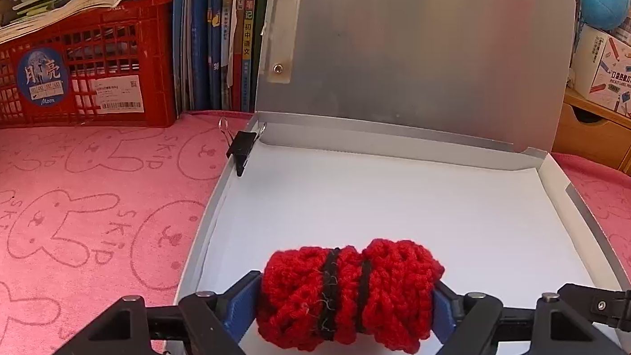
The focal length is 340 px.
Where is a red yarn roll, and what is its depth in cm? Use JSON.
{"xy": [405, 273], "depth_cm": 12.7}
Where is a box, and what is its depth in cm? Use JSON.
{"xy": [614, 76], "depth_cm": 31.0}
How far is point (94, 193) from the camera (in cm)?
22.4
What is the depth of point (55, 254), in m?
0.173
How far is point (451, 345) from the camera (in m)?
0.072
